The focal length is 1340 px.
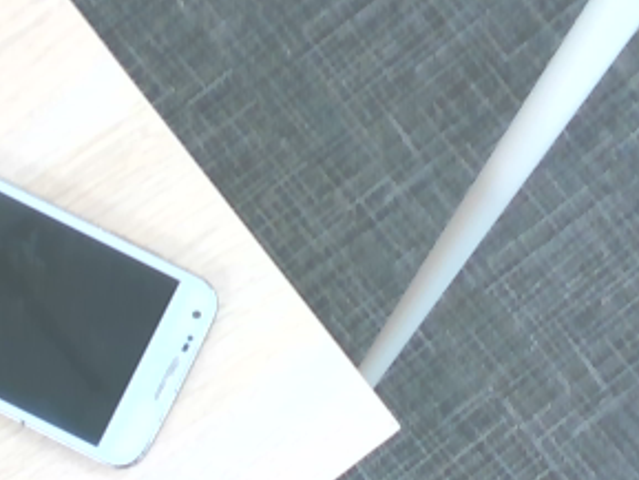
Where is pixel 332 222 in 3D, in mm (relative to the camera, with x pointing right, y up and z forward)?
(12, 16, 1191)

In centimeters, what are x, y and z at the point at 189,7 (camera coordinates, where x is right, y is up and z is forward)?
(-11.6, 20.6, 120.0)

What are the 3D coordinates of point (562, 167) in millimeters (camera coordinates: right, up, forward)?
(210, 63, 1194)

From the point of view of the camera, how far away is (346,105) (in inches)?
47.33

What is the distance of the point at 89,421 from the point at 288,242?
73.9cm

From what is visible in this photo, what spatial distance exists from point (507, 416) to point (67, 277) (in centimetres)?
76.4

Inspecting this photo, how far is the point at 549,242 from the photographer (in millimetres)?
1187

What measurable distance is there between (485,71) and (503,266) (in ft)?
0.57

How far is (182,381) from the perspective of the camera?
1.495 feet

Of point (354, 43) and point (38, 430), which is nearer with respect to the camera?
point (38, 430)

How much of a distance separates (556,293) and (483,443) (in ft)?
0.48

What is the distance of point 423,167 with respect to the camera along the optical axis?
1.20 metres

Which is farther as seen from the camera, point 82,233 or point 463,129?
point 463,129

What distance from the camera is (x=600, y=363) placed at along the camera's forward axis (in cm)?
117.7

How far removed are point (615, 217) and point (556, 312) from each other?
98 mm

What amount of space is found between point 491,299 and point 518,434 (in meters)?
0.12

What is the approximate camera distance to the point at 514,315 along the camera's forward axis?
1177 millimetres

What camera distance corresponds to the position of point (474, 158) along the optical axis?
3.953 feet

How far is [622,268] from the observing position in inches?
46.81

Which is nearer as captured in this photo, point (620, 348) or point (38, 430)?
point (38, 430)

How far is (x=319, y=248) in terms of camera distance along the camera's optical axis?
3.897 ft
